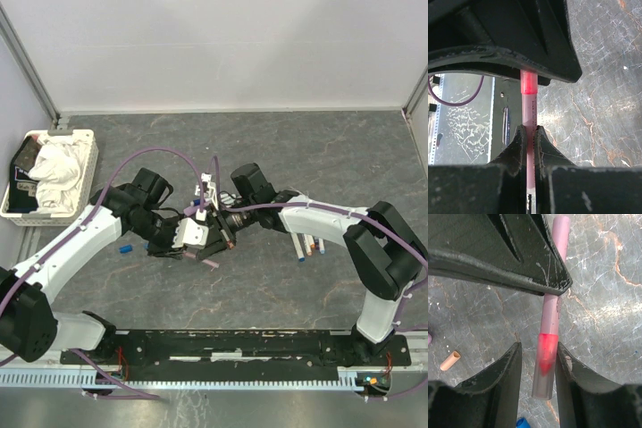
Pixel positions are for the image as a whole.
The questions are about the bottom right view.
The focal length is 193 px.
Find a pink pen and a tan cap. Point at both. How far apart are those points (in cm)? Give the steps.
Pink pen: pixel (550, 310), depth ≈ 11.6 cm
Tan cap: pixel (450, 360), depth ≈ 26.5 cm
Difference in the image plane ≈ 14.3 cm
Depth difference = 26.5 − 11.6 = 14.9 cm
Distance = √(difference in the image plane² + depth difference²) = √(14.3² + 14.9²) = 20.7 cm
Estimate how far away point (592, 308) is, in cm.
24.9
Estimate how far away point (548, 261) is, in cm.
10.7
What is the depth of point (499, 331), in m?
0.262
